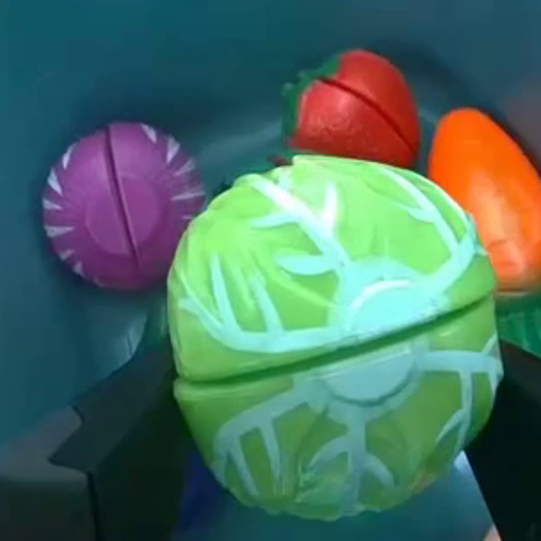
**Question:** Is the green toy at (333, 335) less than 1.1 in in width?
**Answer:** no

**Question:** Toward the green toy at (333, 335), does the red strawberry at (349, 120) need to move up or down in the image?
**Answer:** down

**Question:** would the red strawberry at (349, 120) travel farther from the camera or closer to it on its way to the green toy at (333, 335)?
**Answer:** closer

